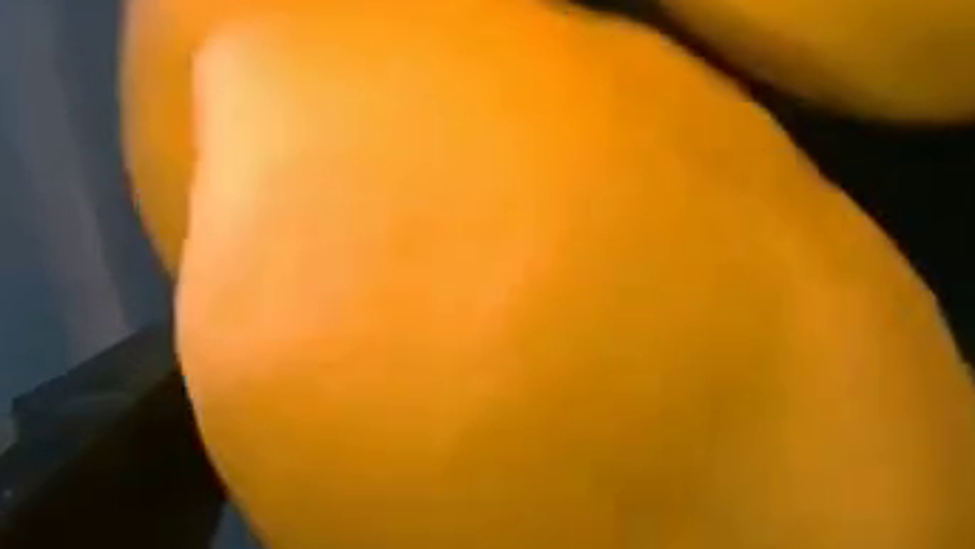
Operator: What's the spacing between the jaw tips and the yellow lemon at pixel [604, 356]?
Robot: 0.044 meters
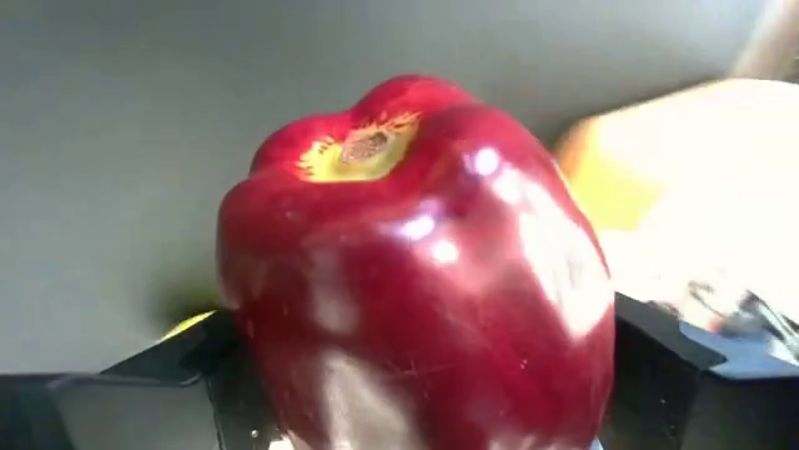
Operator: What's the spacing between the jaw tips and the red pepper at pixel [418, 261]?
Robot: 0.056 meters
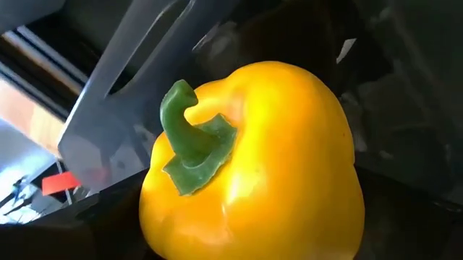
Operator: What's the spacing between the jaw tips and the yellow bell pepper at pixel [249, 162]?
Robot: 0.049 meters
